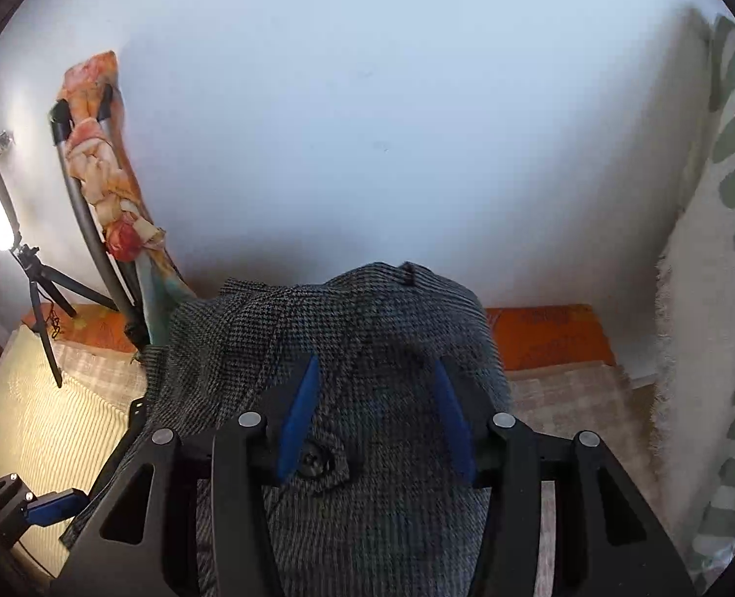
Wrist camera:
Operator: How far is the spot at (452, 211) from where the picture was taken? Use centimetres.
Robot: approx. 22.0 centimetres
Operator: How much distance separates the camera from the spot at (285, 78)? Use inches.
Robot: approx. 5.8 inches
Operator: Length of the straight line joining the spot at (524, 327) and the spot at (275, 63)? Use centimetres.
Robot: approx. 31.9 centimetres
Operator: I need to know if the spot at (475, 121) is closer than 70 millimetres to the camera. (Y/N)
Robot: N
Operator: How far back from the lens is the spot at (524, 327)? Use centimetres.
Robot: approx. 28.5 centimetres
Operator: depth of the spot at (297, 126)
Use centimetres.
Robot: approx. 17.3 centimetres
